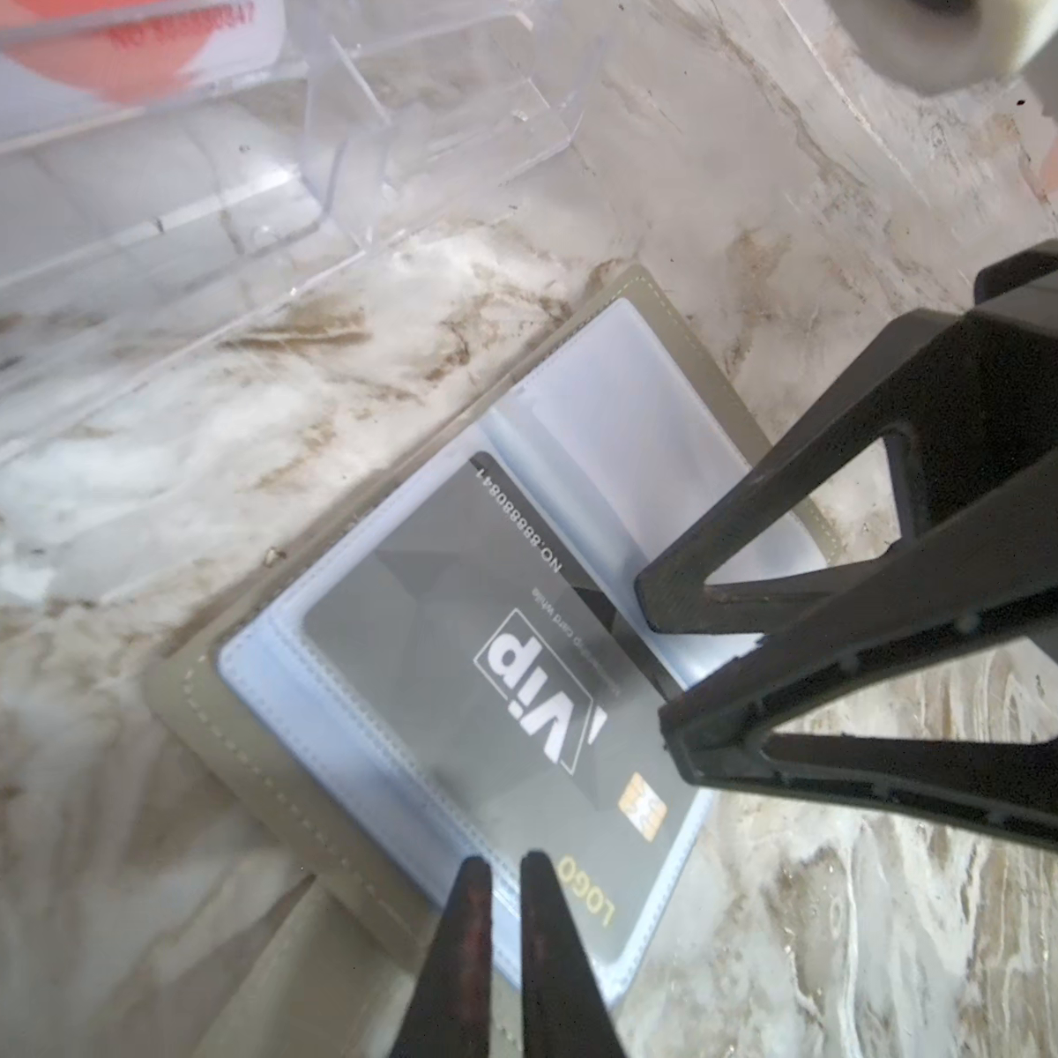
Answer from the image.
What is the longest measurement of the black VIP card in mm? Just the number.

88

For this image, determine the depth of the black VIP card. I need it in mm. Just the number.

124

